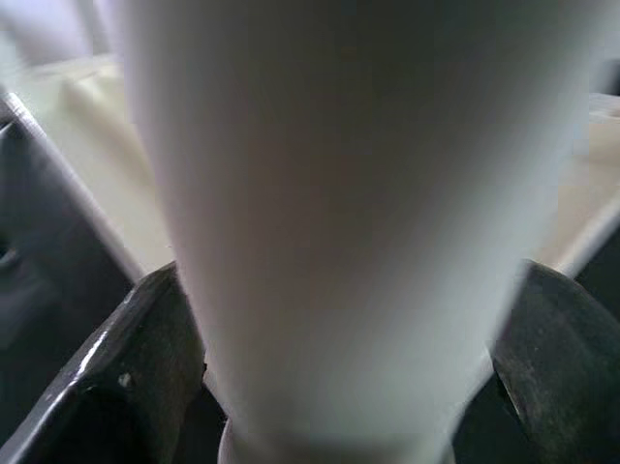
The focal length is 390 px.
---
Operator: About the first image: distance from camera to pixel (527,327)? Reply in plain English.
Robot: The z-distance from the camera to pixel (527,327) is 0.071 m.
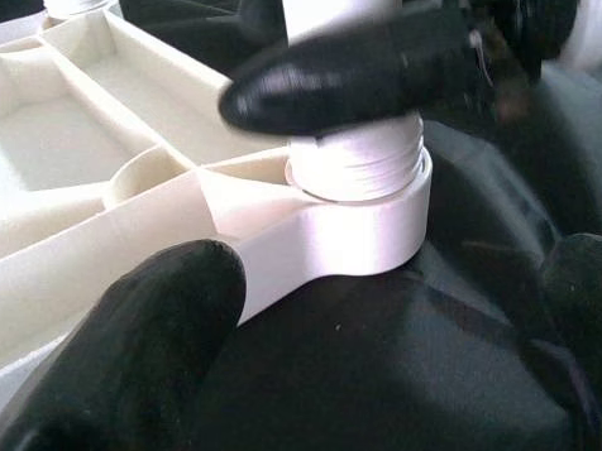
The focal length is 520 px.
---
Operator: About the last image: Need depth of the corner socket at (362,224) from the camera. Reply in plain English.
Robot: The depth of the corner socket at (362,224) is 0.180 m.
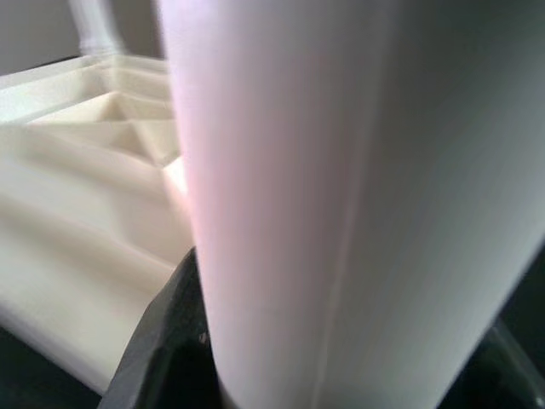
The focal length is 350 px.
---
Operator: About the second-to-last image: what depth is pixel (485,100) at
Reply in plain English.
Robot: The range from the camera to pixel (485,100) is 0.133 m.
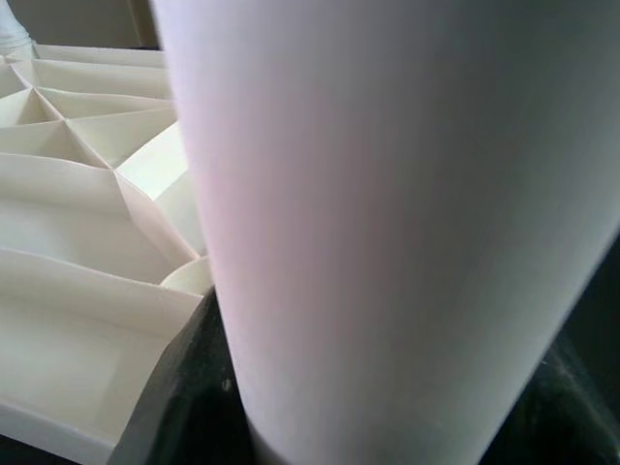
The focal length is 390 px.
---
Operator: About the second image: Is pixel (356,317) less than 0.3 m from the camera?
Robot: yes
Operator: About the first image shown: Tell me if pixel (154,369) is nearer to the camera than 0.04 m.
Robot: no
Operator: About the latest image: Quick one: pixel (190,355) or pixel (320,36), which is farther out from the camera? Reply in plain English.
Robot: Between pixel (320,36) and pixel (190,355), the greater distance from the camera belongs to pixel (190,355).
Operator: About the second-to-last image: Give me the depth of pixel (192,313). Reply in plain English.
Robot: The camera sees pixel (192,313) at a depth of 0.062 m.
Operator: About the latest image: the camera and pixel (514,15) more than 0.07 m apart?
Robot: no
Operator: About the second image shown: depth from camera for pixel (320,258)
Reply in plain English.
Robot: Pixel (320,258) sits 0.194 m from the camera.
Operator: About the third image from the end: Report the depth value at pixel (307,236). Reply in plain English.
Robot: Pixel (307,236) appears at a camera distance of 0.189 m.
